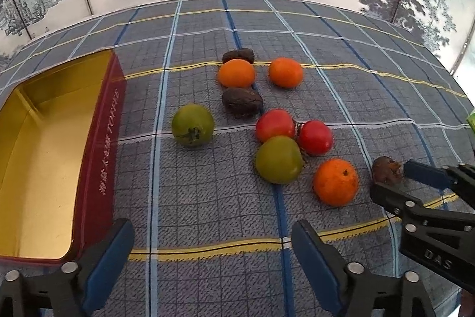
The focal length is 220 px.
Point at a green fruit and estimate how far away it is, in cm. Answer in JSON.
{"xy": [278, 158], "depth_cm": 15.4}
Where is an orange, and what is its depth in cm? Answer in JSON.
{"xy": [335, 185], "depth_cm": 14.4}
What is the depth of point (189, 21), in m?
0.355
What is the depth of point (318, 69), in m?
0.259
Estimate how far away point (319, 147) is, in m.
0.171
